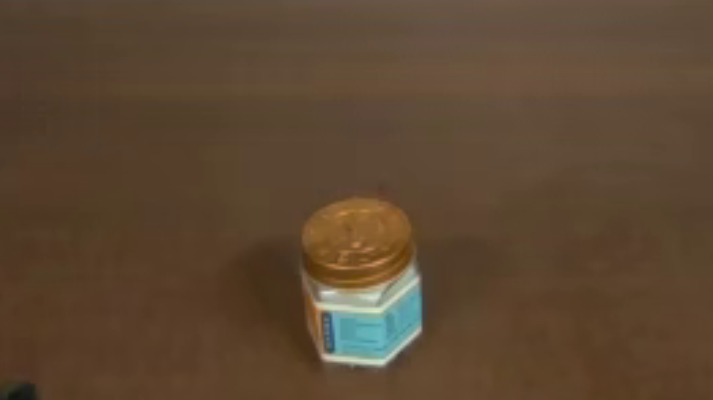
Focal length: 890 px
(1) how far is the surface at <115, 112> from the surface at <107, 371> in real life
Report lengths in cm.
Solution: 19.3 centimeters.
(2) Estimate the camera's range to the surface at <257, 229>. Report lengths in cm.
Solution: 40.7 centimeters.
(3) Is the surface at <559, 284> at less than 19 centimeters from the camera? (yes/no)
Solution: No.
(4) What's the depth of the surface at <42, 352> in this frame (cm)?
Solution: 35.7 centimeters.
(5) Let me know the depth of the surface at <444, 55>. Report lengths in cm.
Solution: 53.0 centimeters.
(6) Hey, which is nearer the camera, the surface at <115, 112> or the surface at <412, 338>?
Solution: The surface at <412, 338>.
